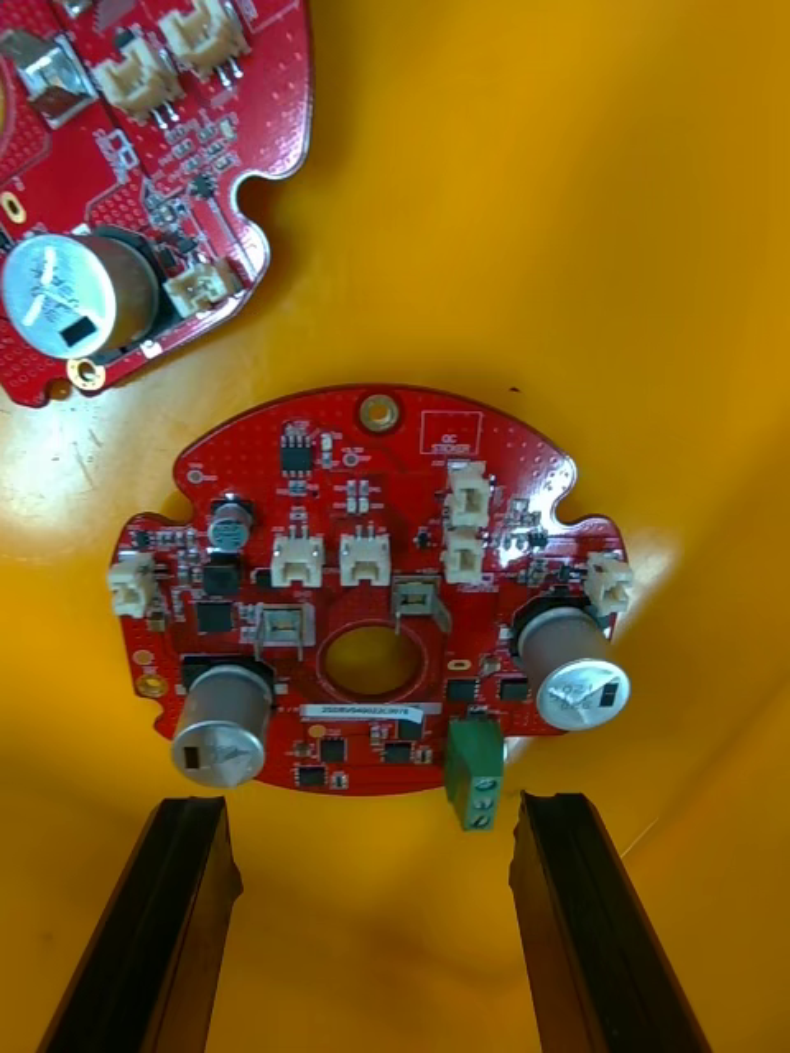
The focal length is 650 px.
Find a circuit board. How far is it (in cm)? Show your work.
Position in the image: (287, 535)
Edges: (127, 649), (616, 530)
Size in pixels = √((616 − 127)² + (649 − 530)²) = 503 px
Actual size ≈ 9.2 cm
Distance from the camera = focal length × actual size ÷ size in pixels = 650 × 9.2 ÷ 503 = 11.9 cm
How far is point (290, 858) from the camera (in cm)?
14.8
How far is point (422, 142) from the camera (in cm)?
10.2
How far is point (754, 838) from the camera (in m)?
0.130
